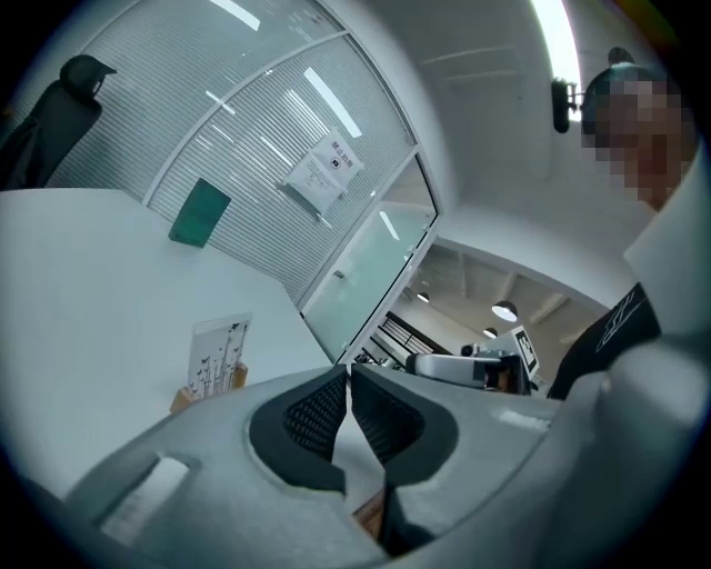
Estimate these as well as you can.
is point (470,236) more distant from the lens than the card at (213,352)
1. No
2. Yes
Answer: 2.
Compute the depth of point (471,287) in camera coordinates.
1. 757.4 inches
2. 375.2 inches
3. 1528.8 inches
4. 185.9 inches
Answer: 4.
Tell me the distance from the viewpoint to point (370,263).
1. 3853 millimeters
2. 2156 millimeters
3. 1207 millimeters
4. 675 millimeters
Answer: 2.
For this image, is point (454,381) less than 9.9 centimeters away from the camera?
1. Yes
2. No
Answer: 2.
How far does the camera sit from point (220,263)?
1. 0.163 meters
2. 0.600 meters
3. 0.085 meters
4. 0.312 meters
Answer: 2.
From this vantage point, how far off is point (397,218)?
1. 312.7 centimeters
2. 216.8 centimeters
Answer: 2.
